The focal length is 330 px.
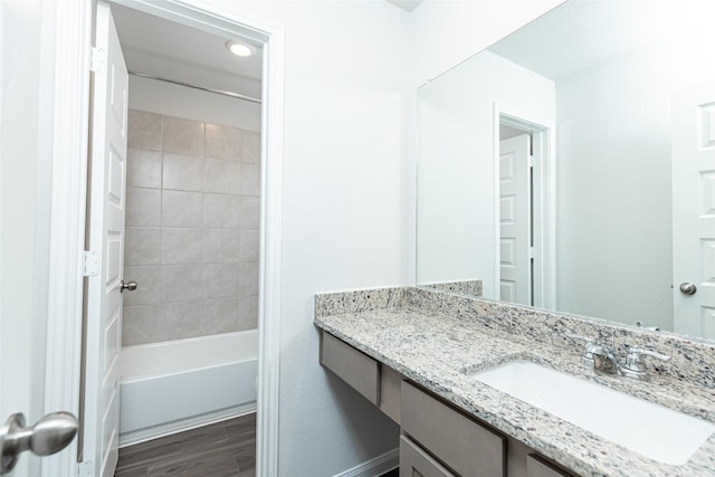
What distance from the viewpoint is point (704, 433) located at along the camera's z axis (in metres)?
0.67

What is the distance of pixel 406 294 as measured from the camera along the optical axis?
169cm

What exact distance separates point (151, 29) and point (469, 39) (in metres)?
1.75

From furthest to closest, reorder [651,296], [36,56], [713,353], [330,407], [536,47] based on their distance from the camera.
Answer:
[330,407] → [536,47] → [651,296] → [713,353] → [36,56]

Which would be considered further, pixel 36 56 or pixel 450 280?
pixel 450 280

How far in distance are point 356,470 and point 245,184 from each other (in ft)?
7.33

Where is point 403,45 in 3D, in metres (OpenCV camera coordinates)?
(0.24, -1.02, 1.72)

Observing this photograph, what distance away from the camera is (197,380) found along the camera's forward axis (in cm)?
199

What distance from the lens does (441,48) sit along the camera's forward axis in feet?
5.14

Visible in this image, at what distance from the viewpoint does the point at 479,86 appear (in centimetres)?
144

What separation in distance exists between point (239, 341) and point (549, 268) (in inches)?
94.0

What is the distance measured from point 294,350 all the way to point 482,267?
0.89 metres

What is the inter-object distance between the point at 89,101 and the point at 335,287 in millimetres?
1192

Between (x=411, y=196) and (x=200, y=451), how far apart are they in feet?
5.86

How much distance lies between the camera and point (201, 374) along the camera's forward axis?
2.01 metres

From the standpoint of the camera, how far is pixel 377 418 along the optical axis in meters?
1.61

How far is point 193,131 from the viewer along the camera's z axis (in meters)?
2.58

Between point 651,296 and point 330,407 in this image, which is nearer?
point 651,296

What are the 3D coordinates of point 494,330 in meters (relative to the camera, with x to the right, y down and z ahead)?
(0.52, 0.35, 1.25)

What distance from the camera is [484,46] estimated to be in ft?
4.51

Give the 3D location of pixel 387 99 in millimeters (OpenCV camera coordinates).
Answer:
(150, -701, 1657)

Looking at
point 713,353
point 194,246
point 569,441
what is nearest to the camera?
point 569,441

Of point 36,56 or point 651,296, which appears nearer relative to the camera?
point 36,56
